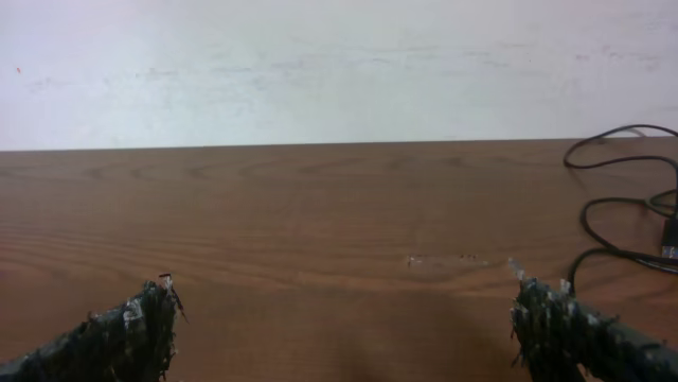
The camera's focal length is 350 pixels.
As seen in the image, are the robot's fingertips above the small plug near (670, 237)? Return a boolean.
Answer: False.
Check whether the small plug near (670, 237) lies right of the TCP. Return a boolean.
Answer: True
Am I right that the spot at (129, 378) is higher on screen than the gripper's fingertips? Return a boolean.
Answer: False.
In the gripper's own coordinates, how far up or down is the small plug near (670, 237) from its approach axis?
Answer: It's 0.117 meters down.
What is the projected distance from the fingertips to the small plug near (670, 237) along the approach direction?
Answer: 0.227 meters or so.
